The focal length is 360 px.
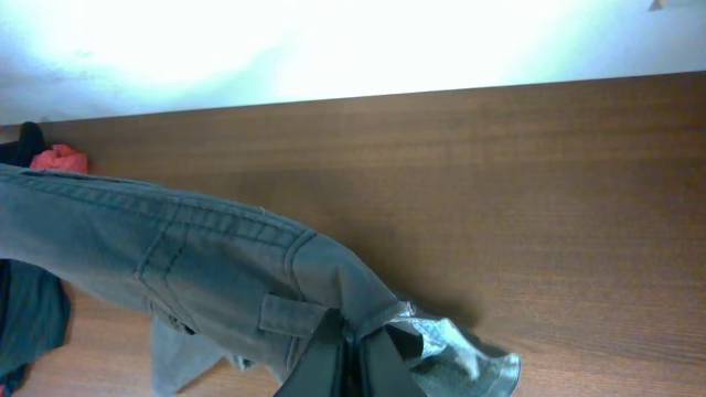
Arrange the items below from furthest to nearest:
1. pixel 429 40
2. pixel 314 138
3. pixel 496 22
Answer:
pixel 314 138 → pixel 429 40 → pixel 496 22

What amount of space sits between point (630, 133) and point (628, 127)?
0.012 meters

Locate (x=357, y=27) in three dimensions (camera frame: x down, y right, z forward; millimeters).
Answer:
(-250, 12, 523)

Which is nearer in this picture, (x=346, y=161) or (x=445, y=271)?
(x=445, y=271)

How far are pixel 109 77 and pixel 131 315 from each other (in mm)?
446

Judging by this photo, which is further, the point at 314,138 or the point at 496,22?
the point at 314,138

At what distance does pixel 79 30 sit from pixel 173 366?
21.87 inches

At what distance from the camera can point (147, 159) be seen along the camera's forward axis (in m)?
0.727

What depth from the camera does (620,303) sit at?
453mm

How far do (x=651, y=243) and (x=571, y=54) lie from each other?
29.2cm

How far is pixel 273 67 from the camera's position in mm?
617

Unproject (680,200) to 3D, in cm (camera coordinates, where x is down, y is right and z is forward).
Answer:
(0.4, 45.4, 48.7)

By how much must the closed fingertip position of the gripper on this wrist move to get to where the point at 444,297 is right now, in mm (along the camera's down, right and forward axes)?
(106, 133, 407)

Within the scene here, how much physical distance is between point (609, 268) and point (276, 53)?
1.914 ft

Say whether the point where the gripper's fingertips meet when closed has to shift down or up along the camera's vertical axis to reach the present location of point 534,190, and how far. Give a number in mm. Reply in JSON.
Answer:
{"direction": "up", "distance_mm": 45}

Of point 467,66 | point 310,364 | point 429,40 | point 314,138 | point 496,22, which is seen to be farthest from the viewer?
point 314,138

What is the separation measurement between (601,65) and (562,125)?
107 mm

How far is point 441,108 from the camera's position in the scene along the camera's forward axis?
24.58 inches

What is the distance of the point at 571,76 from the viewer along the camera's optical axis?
0.577 m

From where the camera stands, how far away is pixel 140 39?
1.904 ft

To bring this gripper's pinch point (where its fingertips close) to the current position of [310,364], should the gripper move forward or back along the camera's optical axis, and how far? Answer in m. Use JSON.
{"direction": "back", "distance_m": 0.031}

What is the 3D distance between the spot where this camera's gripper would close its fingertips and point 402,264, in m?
0.450

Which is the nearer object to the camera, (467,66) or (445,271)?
(445,271)

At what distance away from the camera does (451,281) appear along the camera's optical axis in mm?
508

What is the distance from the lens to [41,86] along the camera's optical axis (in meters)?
0.723

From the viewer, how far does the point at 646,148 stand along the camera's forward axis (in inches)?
20.62

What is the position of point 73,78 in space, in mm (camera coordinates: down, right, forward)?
(-231, -539, 691)
